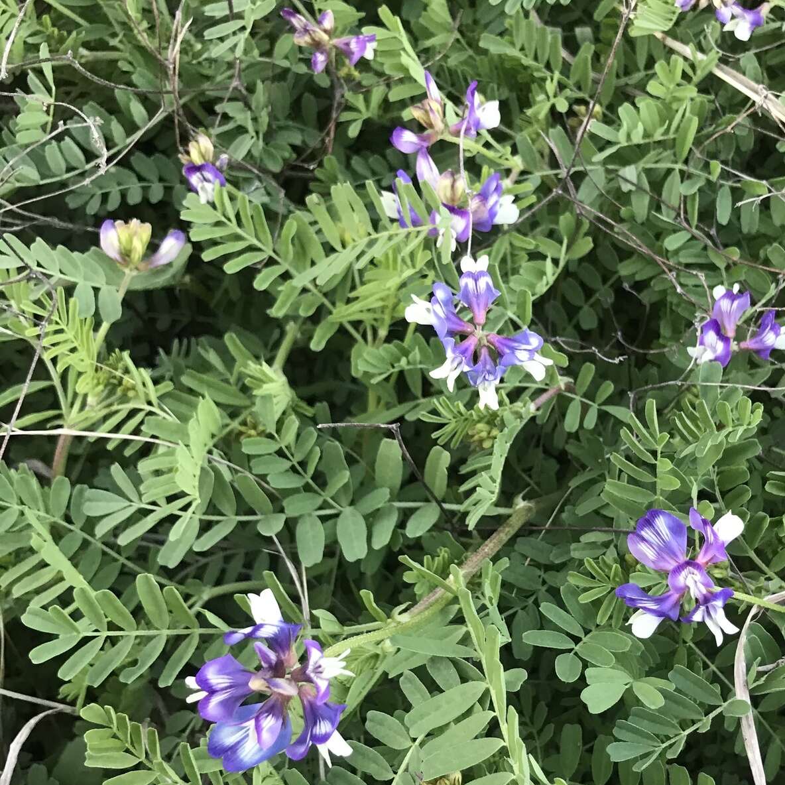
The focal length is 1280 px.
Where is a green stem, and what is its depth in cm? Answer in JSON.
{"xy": [448, 591], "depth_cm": 20.2}
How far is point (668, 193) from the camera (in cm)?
26.4
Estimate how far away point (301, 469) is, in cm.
25.2
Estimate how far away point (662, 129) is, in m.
0.262
